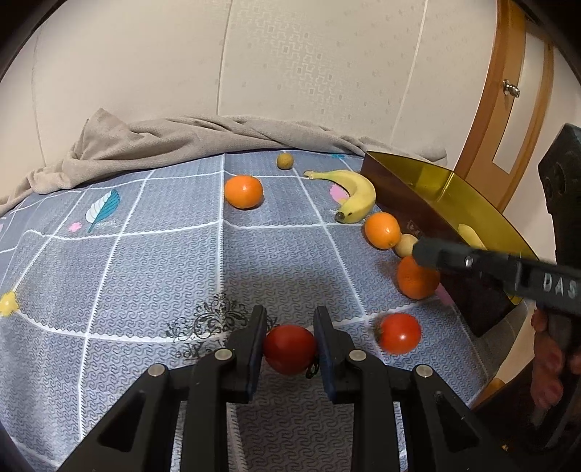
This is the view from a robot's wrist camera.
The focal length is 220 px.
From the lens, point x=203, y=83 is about 27 cm away.
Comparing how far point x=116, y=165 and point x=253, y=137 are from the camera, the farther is point x=253, y=137.
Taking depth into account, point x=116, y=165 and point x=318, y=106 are 37 cm apart.
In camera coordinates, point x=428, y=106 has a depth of 40 cm.
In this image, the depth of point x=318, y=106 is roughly 36 cm.
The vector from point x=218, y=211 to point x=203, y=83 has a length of 26 cm.
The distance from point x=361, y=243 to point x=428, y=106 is 51 cm.
